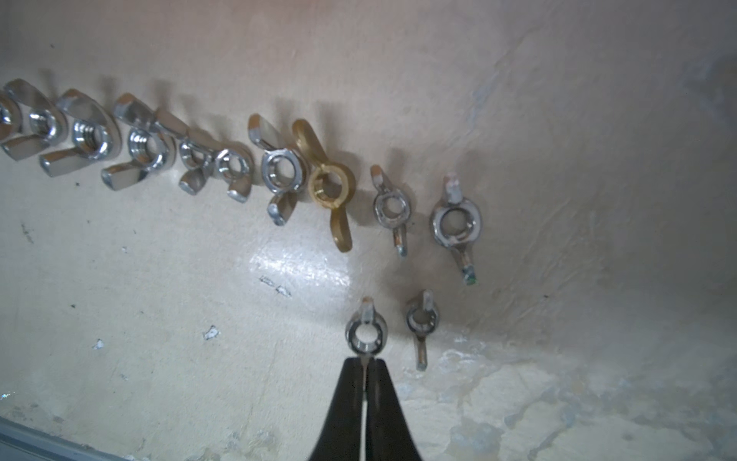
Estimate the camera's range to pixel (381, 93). 10.8 centimetres
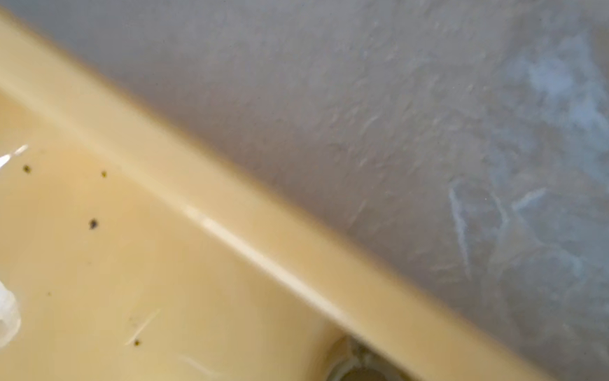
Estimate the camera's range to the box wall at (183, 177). 4.3 centimetres
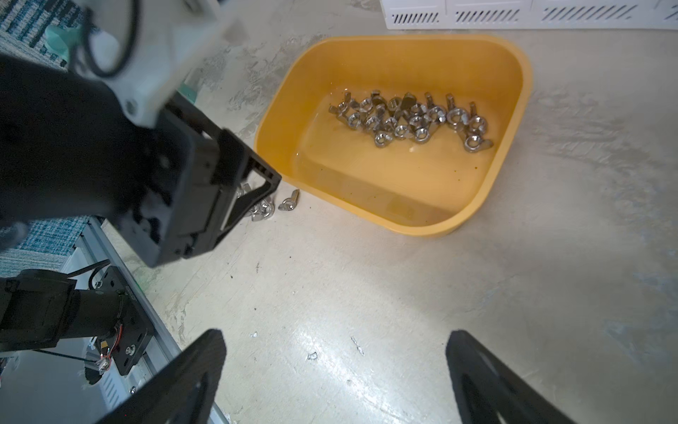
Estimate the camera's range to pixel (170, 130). 11.1 centimetres
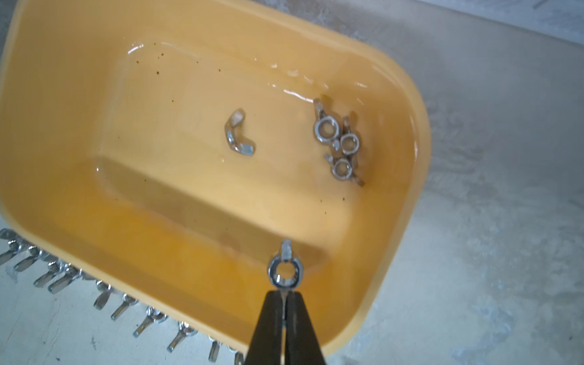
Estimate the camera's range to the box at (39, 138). 14.7 centimetres
